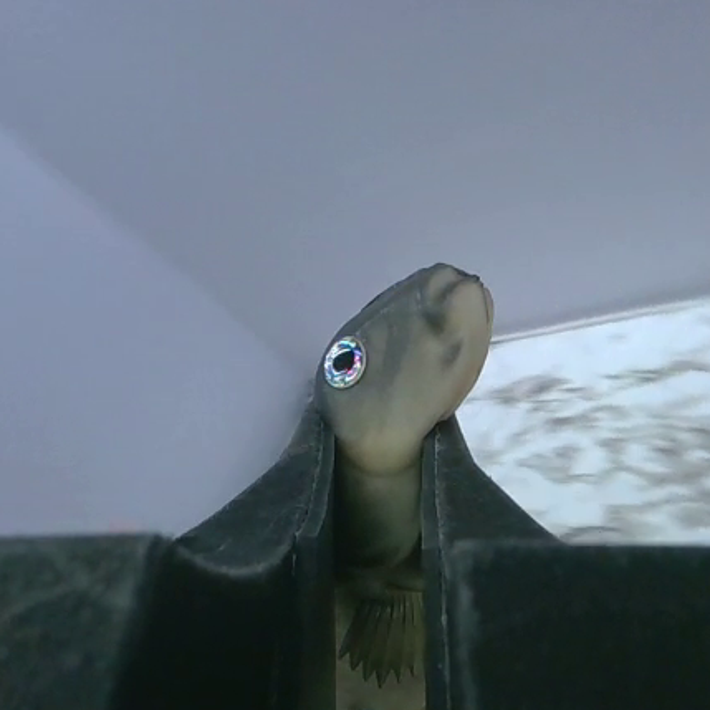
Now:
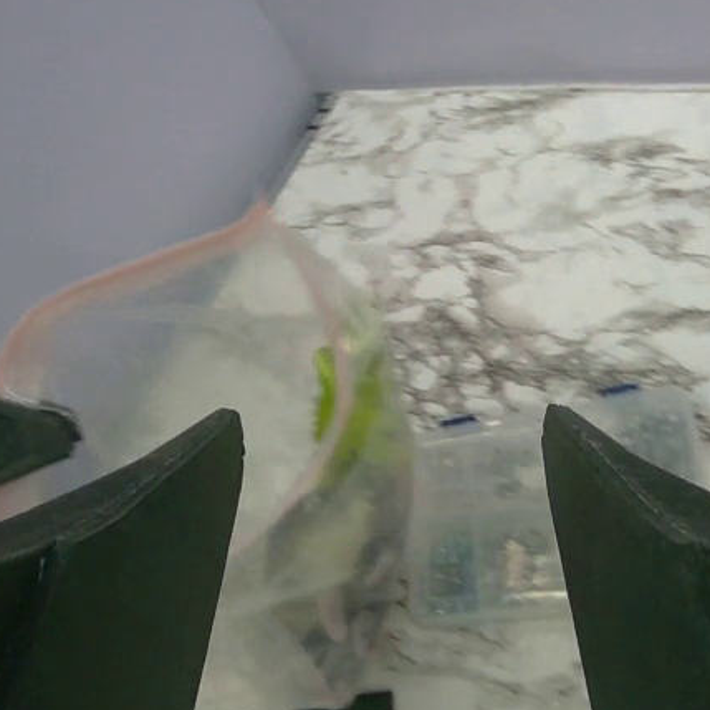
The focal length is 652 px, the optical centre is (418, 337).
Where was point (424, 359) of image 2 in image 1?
hidden
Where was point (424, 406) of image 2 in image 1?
hidden
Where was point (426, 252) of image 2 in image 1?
hidden
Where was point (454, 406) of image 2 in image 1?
hidden
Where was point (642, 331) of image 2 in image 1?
hidden
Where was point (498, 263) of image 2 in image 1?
hidden
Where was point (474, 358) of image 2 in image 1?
hidden
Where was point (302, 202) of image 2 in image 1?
hidden
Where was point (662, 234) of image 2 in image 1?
[554, 460]
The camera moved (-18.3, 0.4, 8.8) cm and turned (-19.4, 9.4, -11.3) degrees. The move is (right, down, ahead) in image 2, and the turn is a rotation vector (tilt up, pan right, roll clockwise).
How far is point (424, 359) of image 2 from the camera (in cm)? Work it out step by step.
In image 1: hidden, so can't triangulate
Estimated depth ≈ 57.2 cm
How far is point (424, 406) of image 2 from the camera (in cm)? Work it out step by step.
In image 1: hidden, so can't triangulate
Estimated depth ≈ 54.9 cm
